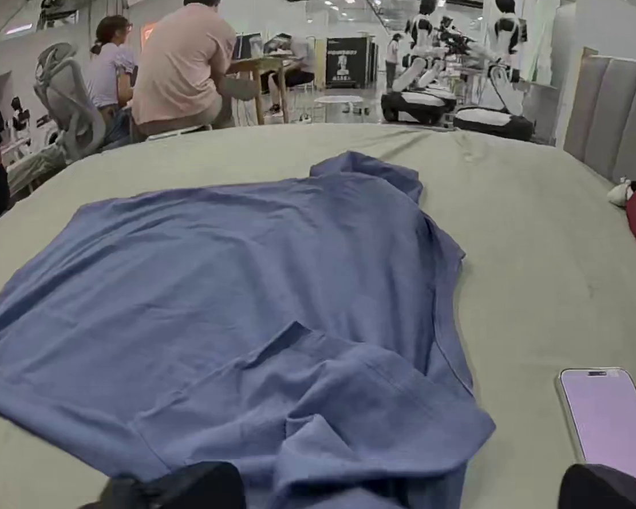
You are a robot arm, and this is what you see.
I'd like the distance from the camera to pixel [391, 128].
a) 868.6cm
b) 196.2cm
c) 412.9cm
d) 93.3cm
=> d
I'd like the distance from the camera to pixel [261, 146].
a) 50.1cm
b) 79.6cm
c) 200.6cm
d) 126.3cm
=> b
I'd like the distance from the camera to pixel [285, 300].
a) 49.9cm
b) 28.2cm
=> b
I'd like the distance from the camera to pixel [119, 273].
a) 35.7cm
b) 17.8cm
=> a
I'd like the distance from the camera to pixel [405, 182].
a) 149.3cm
b) 83.6cm
c) 266.9cm
d) 46.8cm
=> d
I'd like the distance from the camera to pixel [234, 419].
a) 32.4cm
b) 18.8cm
=> b
Need depth of pixel [228, 182] from the camera.
a) 34.3cm
b) 20.4cm
c) 57.6cm
d) 12.2cm
=> c
How far are pixel [285, 300] and pixel [234, 419] from each other?
a) 11.6cm
b) 6.4cm
c) 2.0cm
d) 3.6cm
=> a
